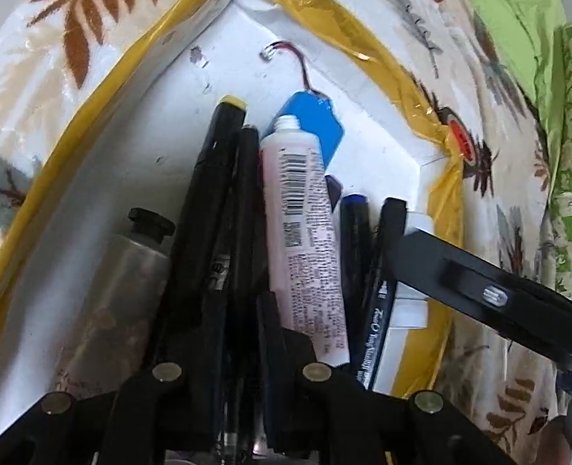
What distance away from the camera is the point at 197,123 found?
0.498 feet

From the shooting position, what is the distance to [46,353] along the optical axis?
10.3 cm

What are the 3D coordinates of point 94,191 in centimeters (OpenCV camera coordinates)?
(-7.1, -1.4, 12.2)

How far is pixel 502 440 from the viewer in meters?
0.28

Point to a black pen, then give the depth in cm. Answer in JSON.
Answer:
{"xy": [240, 219], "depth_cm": 13.6}

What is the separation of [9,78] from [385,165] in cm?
21.9

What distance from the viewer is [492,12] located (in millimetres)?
395

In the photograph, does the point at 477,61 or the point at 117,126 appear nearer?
the point at 117,126

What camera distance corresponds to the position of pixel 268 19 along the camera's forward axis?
0.18m

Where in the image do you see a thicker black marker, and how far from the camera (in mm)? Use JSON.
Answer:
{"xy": [208, 172], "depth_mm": 140}

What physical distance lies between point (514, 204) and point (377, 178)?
0.25 metres

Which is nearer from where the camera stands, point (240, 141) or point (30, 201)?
point (30, 201)

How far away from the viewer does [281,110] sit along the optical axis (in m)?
0.17

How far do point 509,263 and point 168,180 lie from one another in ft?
1.13

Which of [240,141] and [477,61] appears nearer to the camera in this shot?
[240,141]

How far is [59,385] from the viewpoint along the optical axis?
0.311 feet

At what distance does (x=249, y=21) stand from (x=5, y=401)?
214 millimetres

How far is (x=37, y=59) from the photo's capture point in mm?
124

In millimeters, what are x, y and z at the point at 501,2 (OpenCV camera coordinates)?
(344, -335, 405)
